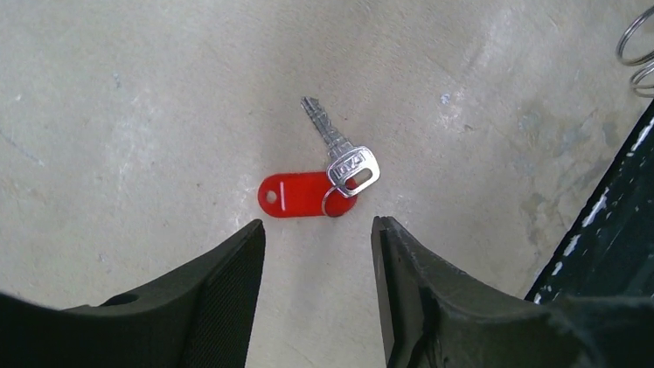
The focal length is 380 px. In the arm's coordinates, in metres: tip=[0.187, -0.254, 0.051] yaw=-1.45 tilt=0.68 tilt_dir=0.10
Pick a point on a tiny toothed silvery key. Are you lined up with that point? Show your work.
Tiny toothed silvery key: at (352, 158)
Spot straight below the gripper: (325, 198)
Offset right in the image ≈ 0.013 m
Offset up in the image ≈ 0.020 m
Image right, in the arm's axes = (cos(yaw), sin(yaw)) = (cos(-1.45), sin(-1.45)) = (0.121, -0.993)
Image up, in the arm's axes = (-sin(yaw), cos(yaw)) = (0.993, 0.121)
Move = offset right × image right + offset up × image up = 0.013 × (0.121, -0.993) + 0.020 × (0.993, 0.121) = (0.021, -0.010) m
Goal = tip + move = (0.187, -0.254) + (0.021, -0.010) = (0.208, -0.264) m
Length of the move = √(0.021² + (-0.010)²) = 0.023 m
Lined up (within 0.02 m)? 0.023 ≥ 0.02, so no
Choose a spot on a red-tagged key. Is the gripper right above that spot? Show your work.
Red-tagged key: at (295, 193)
Spot straight below the gripper: (325, 198)
Offset right in the image ≈ -0.014 m
Offset up in the image ≈ 0.003 m
Image right, in the arm's axes = (cos(yaw), sin(yaw)) = (cos(-1.45), sin(-1.45)) = (0.121, -0.993)
Image up, in the arm's axes = (-sin(yaw), cos(yaw)) = (0.993, 0.121)
Move = offset right × image right + offset up × image up = -0.014 × (0.121, -0.993) + 0.003 × (0.993, 0.121) = (0.001, 0.014) m
Goal = tip + move = (0.187, -0.254) + (0.001, 0.014) = (0.188, -0.240) m
Length of the move = √(0.001² + 0.014²) = 0.014 m
Lined up (within 0.02 m)? 0.014 < 0.02, so yes
